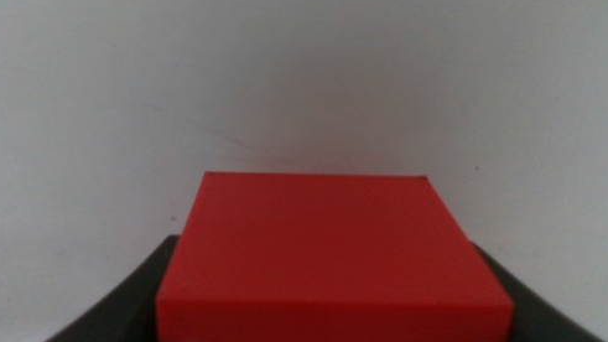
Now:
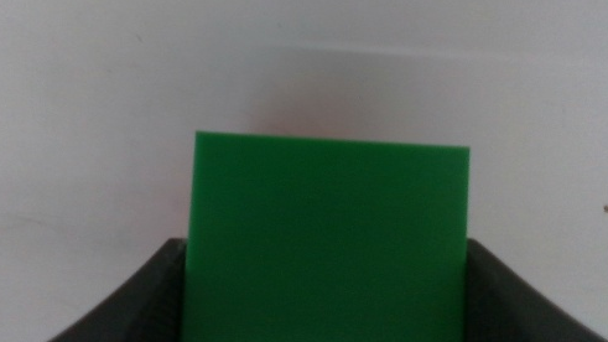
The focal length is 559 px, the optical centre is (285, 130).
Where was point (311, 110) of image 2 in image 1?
[255, 101]
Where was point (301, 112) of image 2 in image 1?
[239, 104]
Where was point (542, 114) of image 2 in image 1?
out of view
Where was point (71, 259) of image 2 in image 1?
out of view
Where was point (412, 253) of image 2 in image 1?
moved
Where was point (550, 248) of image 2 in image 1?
out of view
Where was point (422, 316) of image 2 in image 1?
moved
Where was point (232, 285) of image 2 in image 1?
moved
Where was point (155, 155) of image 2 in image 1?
[13, 185]
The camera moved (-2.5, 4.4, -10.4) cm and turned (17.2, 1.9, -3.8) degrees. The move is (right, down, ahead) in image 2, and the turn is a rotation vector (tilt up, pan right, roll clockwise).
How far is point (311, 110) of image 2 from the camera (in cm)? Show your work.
Match in image 1: (255, 101)
Lens distortion: small
Without the rotation = (255, 101) rotated by (-17.2, -1.9, 3.8) degrees = (231, 269)
Parallax in y = 269 - 110 = 159 px
Pixels from centre = 269 - 130 = 139 px
Depth = (focal length · move down - pixels from centre · move ahead) / parallax = (559 · 4.4 - 139 · (-10.4)) / 159 = (2459.6 - (-1445.6)) / 159 = 3905.2 / 159 = 24.6 cm
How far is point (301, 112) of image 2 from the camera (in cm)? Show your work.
Match in image 1: (239, 104)
Lens distortion: small
Without the rotation = (239, 104) rotated by (-17.2, -1.9, 3.8) degrees = (215, 271)
Parallax in y = 271 - 112 = 159 px
Pixels from centre = 271 - 130 = 141 px
Depth = (focal length · move down - pixels from centre · move ahead) / parallax = (559 · 4.4 - 141 · (-10.4)) / 159 = (2459.6 - (-1466.4)) / 159 = 3926 / 159 = 24.7 cm
